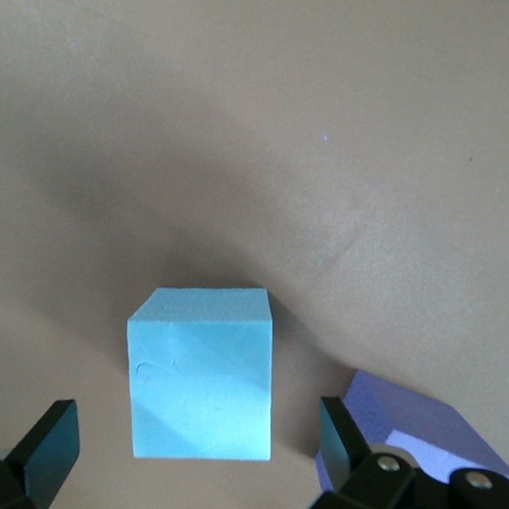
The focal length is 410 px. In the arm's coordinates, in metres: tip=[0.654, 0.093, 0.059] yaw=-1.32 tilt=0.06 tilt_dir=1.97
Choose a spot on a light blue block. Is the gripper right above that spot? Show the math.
Light blue block: at (202, 371)
Going straight down, the gripper lands at: (201, 396)
Error right in the picture ≈ 0.000 m
Error up in the picture ≈ 0.011 m
Picture right, in the arm's axes = (cos(yaw), sin(yaw)) = (cos(-1.32), sin(-1.32)) = (0.248, -0.969)
Picture up, in the arm's axes = (-sin(yaw), cos(yaw)) = (0.969, 0.248)
Move = error right × picture right + error up × picture up = 0.000 × (0.248, -0.969) + 0.011 × (0.969, 0.248) = (0.011, 0.003) m
Target = tip + move = (0.654, 0.093) + (0.011, 0.003) = (0.665, 0.096) m
Length of the move = √(0.011² + 0.003²) = 0.011 m
Lined up (within 0.02 m)? 0.011 < 0.02, so yes
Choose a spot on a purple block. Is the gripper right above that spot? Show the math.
Purple block: at (425, 435)
Going straight down, the gripper lands at: (201, 396)
Error right in the picture ≈ 0.097 m
Error up in the picture ≈ -0.021 m
Picture right, in the arm's axes = (cos(yaw), sin(yaw)) = (cos(-1.32), sin(-1.32)) = (0.248, -0.969)
Picture up, in the arm's axes = (-sin(yaw), cos(yaw)) = (0.969, 0.248)
Move = error right × picture right + error up × picture up = 0.097 × (0.248, -0.969) + (-0.021) × (0.969, 0.248) = (0.004, -0.099) m
Target = tip + move = (0.654, 0.093) + (0.004, -0.099) = (0.658, -0.006) m
Length of the move = √(0.004² + (-0.099)²) = 0.099 m
Lined up (within 0.02 m)? 0.099 ≥ 0.02, so no
